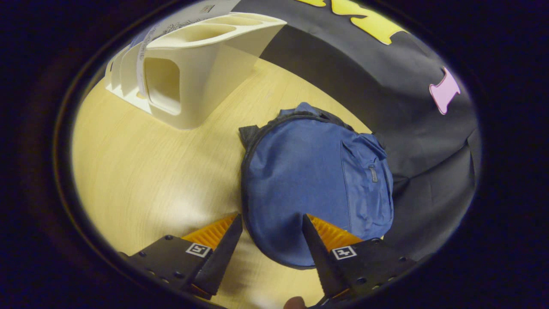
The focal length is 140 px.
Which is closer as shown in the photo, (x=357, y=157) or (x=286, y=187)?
(x=286, y=187)

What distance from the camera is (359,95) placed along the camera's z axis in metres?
0.375

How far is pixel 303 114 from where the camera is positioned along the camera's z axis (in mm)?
235

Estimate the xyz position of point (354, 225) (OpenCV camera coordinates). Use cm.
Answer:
(14.9, 11.6, 19.9)

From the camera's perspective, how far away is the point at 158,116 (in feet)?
0.554

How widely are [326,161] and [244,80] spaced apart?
0.286m

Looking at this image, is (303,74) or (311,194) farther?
(303,74)

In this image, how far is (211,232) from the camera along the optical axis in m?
0.100

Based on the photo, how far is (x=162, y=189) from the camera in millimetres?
155

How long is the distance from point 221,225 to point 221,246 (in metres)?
0.034

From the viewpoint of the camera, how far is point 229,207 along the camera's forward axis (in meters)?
0.190

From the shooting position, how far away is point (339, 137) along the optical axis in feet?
0.814

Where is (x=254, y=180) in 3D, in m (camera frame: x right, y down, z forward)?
(-0.021, 0.019, 0.179)

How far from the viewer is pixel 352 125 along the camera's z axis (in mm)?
450

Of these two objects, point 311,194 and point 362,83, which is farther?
point 362,83

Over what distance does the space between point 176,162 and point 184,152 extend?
0.065 feet

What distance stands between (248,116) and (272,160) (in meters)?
0.125

